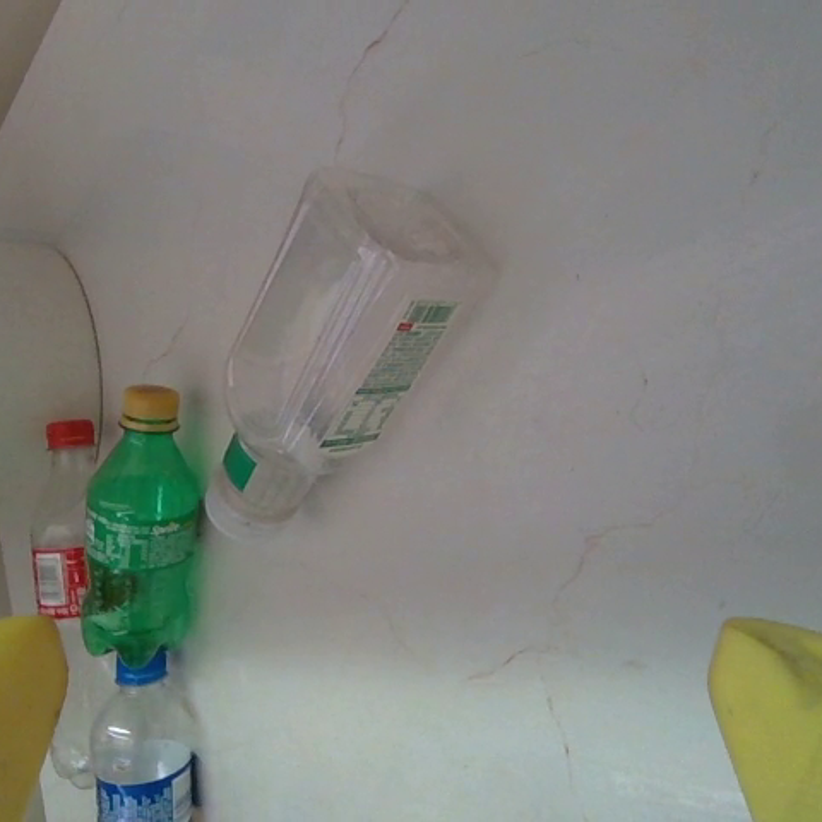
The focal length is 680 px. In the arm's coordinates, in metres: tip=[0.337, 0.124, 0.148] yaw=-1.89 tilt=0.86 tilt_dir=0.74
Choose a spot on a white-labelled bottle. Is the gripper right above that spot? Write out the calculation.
White-labelled bottle: at (372, 281)
Going straight down, the gripper lands at: (728, 503)
Gap right in the image: about -0.089 m
Gap up in the image: about 0.064 m
Image right, in the arm's axes = (cos(yaw), sin(yaw)) = (cos(-1.89), sin(-1.89)) = (-0.314, -0.949)
Image up, in the arm's axes = (-sin(yaw), cos(yaw)) = (0.949, -0.314)
Move = gap right * image right + gap up * image up = -0.089 * (-0.314, -0.949) + 0.064 * (0.949, -0.314) = (0.089, 0.064) m
Target = tip + move = (0.337, 0.124) + (0.089, 0.064) = (0.426, 0.188) m
Distance to move = sqrt(0.089^2 + 0.064^2) = 0.110 m
Lined up (within 0.02 m)? 0.110 >= 0.02, so no
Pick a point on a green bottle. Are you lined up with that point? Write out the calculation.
Green bottle: at (144, 492)
Going straight down, the gripper lands at: (728, 503)
Gap right in the image: about -0.288 m
Gap up in the image: about -0.036 m
Image right, in the arm's axes = (cos(yaw), sin(yaw)) = (cos(-1.89), sin(-1.89)) = (-0.314, -0.949)
Image up, in the arm's axes = (-sin(yaw), cos(yaw)) = (0.949, -0.314)
Move = gap right * image right + gap up * image up = -0.288 * (-0.314, -0.949) + (-0.036) * (0.949, -0.314) = (0.056, 0.285) m
Target = tip + move = (0.337, 0.124) + (0.056, 0.285) = (0.393, 0.409) m
Distance to move = sqrt(0.056^2 + 0.285^2) = 0.290 m
Lined up (within 0.02 m)? 0.290 >= 0.02, so no
